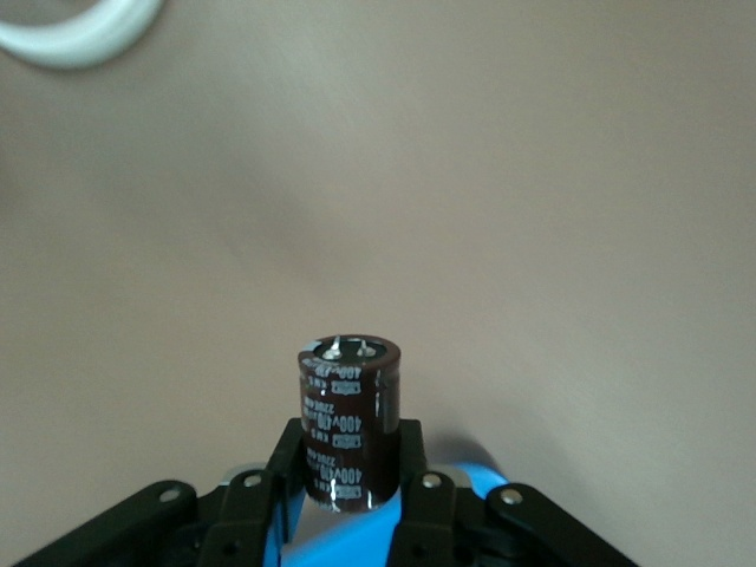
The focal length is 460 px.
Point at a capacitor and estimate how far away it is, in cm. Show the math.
Position in the image: (347, 371)
Endpoints: (349, 334), (349, 512)
Size in pixels = 512 - 334 = 178 px
True size ≈ 5.1 cm
Distance from the camera = focal length · true size / size in pixels = 460 · 5.1 / 178 = 13.2 cm
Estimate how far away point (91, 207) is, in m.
0.325
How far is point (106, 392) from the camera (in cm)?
33.8
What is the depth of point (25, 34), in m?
0.297
